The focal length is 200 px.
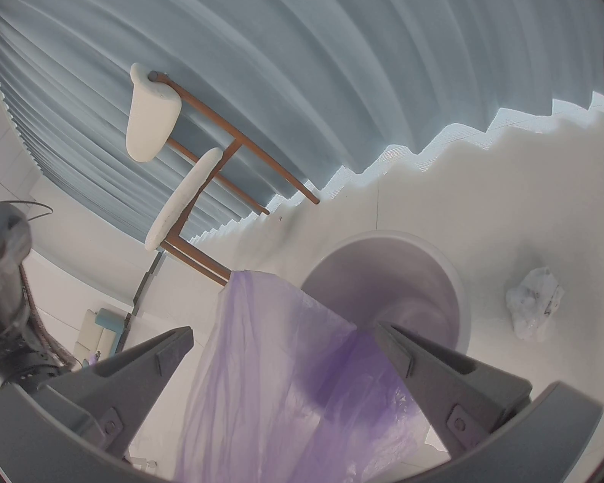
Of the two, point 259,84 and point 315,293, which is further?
point 259,84

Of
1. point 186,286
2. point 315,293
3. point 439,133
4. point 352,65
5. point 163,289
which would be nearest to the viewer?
point 315,293

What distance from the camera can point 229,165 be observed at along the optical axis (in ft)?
2.738

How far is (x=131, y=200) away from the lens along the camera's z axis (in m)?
1.365

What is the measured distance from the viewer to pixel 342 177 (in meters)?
0.777

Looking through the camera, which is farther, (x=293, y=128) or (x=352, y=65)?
(x=293, y=128)

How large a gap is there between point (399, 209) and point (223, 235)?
1.193 metres

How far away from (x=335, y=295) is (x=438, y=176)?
45.9cm

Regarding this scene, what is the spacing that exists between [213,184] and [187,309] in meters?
0.852

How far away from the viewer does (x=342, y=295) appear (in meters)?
0.335

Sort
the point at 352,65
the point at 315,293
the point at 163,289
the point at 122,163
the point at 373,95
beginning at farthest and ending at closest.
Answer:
the point at 163,289 > the point at 122,163 > the point at 373,95 > the point at 352,65 > the point at 315,293

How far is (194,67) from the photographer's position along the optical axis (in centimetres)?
40.1

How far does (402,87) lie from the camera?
39.4cm

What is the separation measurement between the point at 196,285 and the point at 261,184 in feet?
2.924

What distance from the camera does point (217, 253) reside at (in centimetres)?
127.3

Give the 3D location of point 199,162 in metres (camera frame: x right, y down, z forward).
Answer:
(-0.290, -0.225, 0.496)

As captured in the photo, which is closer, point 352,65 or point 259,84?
point 352,65

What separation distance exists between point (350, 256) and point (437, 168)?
0.456 metres

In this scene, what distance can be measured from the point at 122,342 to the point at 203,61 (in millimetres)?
3816

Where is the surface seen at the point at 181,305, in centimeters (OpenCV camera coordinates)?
(-88.1, 48.5, 128.3)

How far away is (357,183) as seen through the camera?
0.715 m

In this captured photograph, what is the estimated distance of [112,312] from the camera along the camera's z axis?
2328mm

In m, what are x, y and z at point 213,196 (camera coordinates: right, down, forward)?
(-0.509, -0.259, 1.067)
